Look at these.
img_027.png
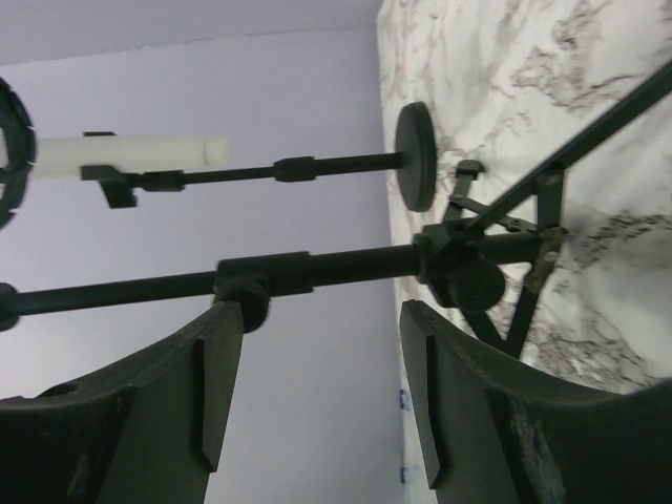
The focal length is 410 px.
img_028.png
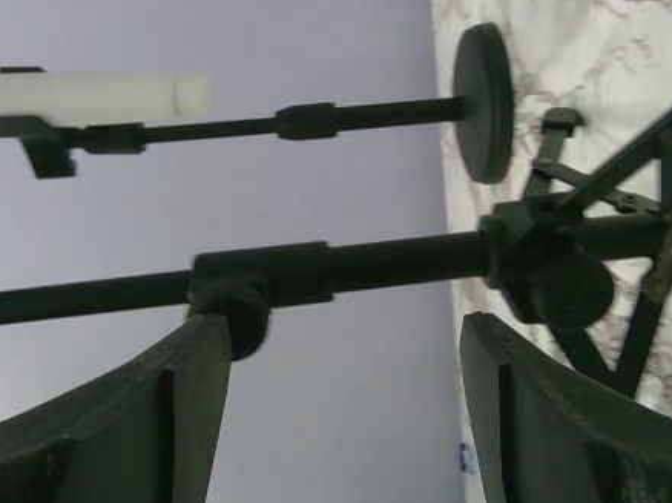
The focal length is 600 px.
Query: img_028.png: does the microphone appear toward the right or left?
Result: left
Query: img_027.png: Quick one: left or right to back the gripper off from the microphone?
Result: right
